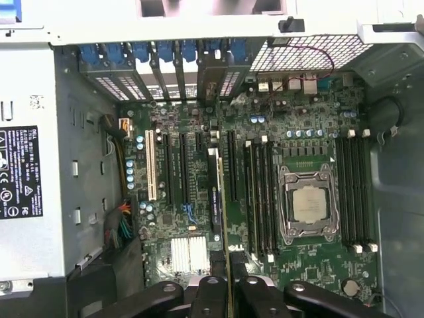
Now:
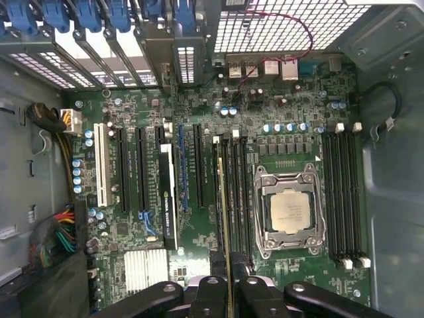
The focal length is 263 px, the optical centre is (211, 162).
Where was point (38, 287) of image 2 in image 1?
[119, 261]
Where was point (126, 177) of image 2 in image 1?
[171, 175]
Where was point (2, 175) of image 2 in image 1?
[89, 173]
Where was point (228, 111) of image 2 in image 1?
[257, 119]
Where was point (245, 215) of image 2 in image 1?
[271, 208]
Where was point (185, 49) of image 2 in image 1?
[233, 73]
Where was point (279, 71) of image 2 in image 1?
[301, 86]
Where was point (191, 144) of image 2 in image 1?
[225, 148]
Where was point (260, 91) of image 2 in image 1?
[284, 102]
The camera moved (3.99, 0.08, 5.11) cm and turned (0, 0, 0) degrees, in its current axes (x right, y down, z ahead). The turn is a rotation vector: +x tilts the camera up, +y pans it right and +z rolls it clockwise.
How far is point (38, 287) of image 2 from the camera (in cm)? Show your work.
In image 1: (119, 261)
Lens distortion: small
Without the rotation = (119, 261) rotated by (0, 0, 0) degrees = (119, 261)
Parallax in x = 119 - 38 = 81 px
Pixels from centre = 119 - 211 = -92 px
Depth = (focal length * move right - pixels from centre * move ahead) / parallax = (263 * 3.99 - (-92) * 5.11) / 81 = (1049.37 - (-470.12)) / 81 = 1519.49 / 81 = 18.8 cm
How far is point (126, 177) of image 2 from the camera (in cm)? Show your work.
In image 1: (171, 175)
Lens distortion: small
Without the rotation = (171, 175) rotated by (0, 0, 0) degrees = (171, 175)
Parallax in x = 171 - 126 = 45 px
Pixels from centre = 171 - 211 = -40 px
Depth = (focal length * move right - pixels from centre * move ahead) / parallax = (263 * 3.99 - (-40) * 5.11) / 45 = (1049.37 - (-204.4)) / 45 = 1253.77 / 45 = 27.9 cm
